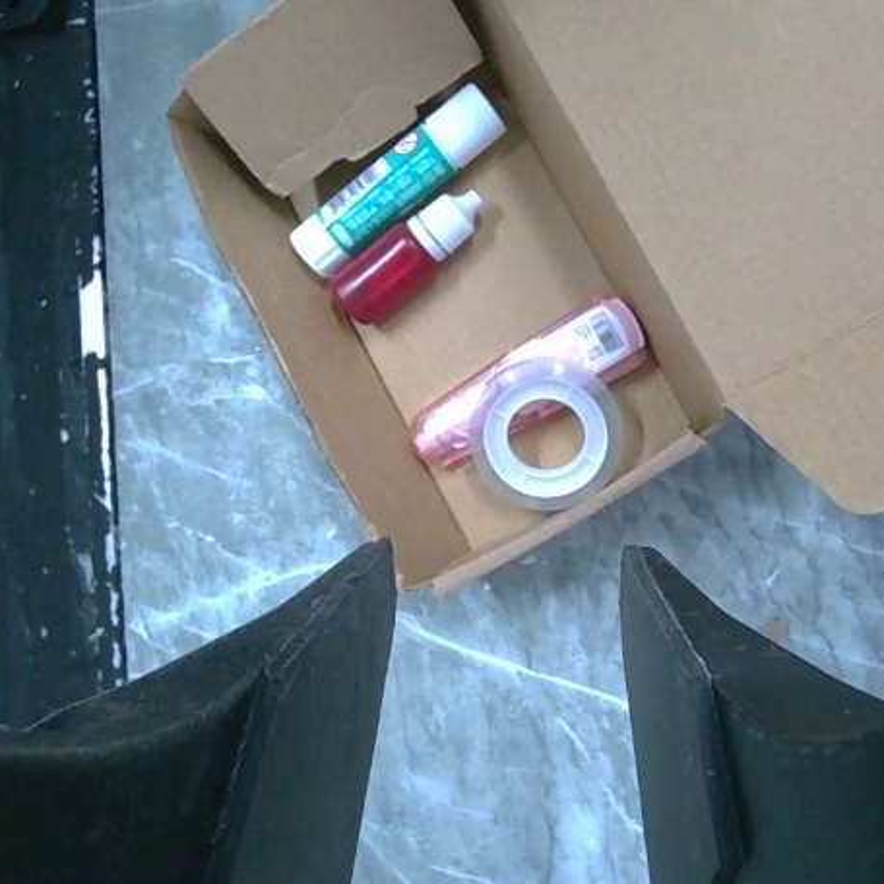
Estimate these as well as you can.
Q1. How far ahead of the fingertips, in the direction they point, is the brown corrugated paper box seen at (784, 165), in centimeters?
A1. Approx. 11.8 cm.

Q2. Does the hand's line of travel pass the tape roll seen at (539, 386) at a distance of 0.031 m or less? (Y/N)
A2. N

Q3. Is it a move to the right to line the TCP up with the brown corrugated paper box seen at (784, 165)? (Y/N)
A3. Y

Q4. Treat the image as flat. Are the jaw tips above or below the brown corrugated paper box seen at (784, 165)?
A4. Below.

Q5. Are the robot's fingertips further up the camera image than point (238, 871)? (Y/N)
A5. Y.

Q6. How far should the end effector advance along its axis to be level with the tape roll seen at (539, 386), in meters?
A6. Approximately 0.109 m.

